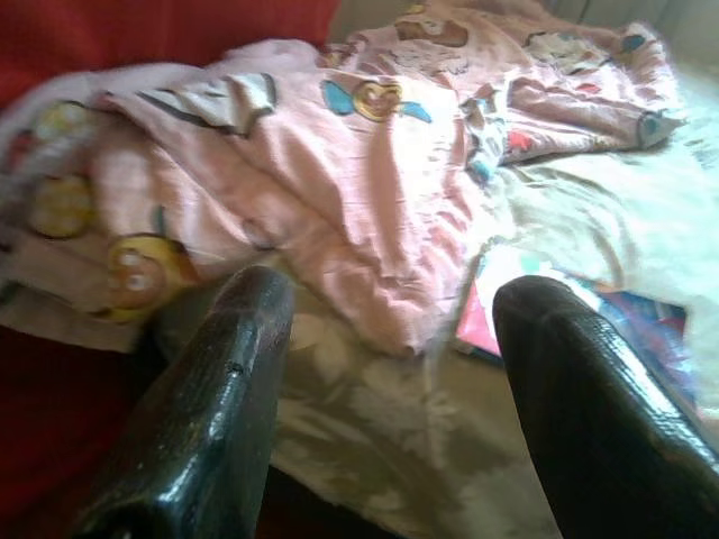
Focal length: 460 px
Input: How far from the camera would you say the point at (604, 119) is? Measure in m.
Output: 0.787 m
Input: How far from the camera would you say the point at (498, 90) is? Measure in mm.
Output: 707 mm
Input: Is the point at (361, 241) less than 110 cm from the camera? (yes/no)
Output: yes
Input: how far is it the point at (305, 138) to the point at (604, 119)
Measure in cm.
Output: 59.0 cm
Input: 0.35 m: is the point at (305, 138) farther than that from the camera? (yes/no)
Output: yes
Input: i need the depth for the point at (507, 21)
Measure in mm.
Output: 1183 mm
